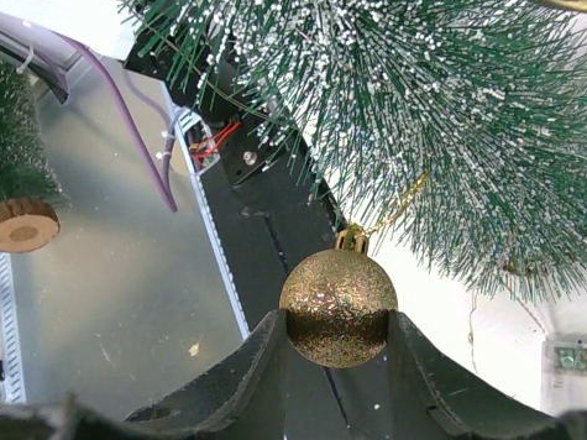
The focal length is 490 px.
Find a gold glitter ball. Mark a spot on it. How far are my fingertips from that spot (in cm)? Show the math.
Where the fingertips would meet: pixel (339, 320), depth: about 14.9 cm
Gold glitter ball: pixel (339, 296), depth: about 14.5 cm
Forward = object depth - fingertip depth = 14.5 - 14.9 = -0.4 cm
Right of the fingertips: about 0.0 cm
Down from the fingertips: about -0.8 cm
Total distance = sqrt(forward^2 + right^2 + down^2) = sqrt((-0.4)^2 + 0.0^2 + (-0.8)^2) = 0.9 cm
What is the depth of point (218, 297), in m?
0.48
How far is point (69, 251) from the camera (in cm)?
62.5
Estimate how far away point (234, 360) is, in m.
0.10
